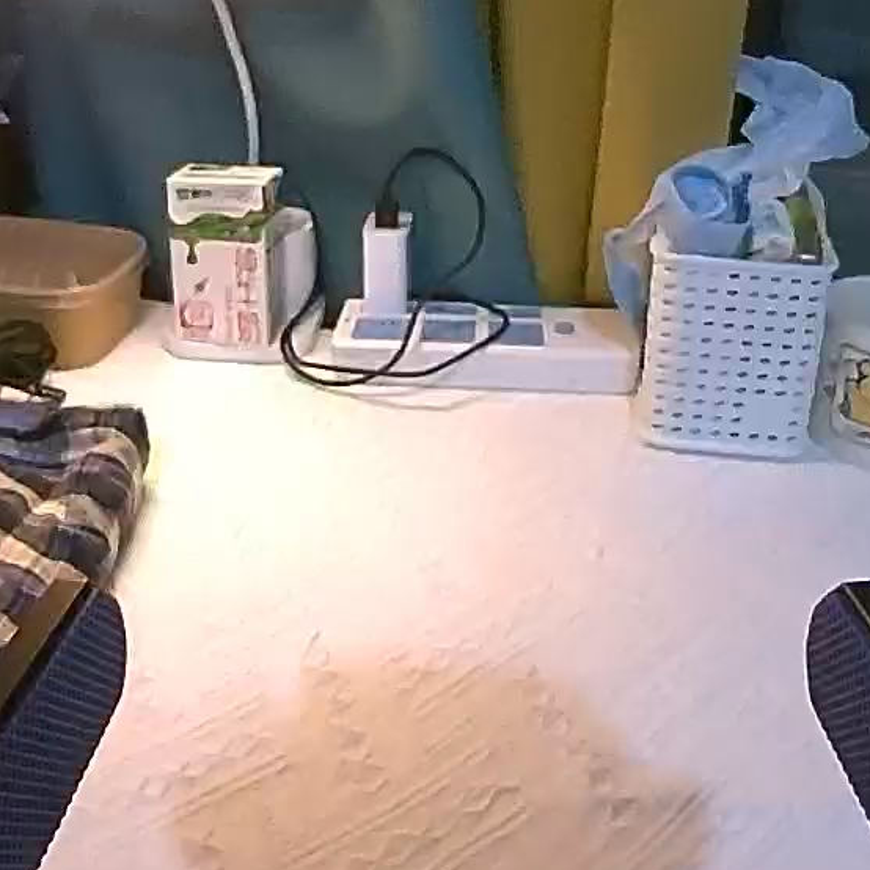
- Would a finger opening of 5 centimetres be too small for the white basket near 732,338?
A: Yes
B: No
- A
- left or right: which way should the white basket near 732,338 move to be centred horizontally in the shot?
A: left
B: right
- A
